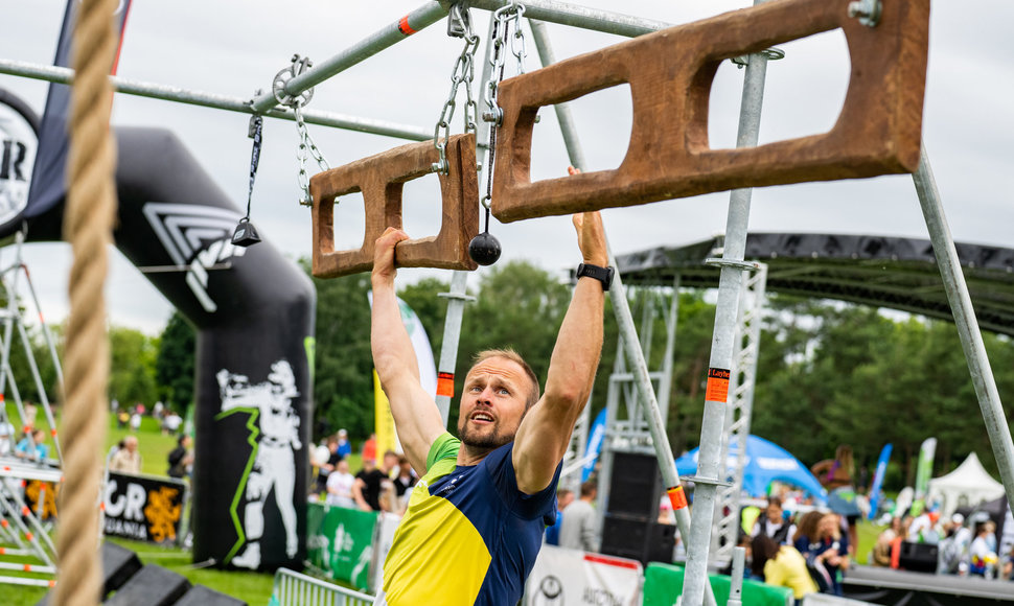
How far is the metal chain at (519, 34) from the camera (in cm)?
263.1
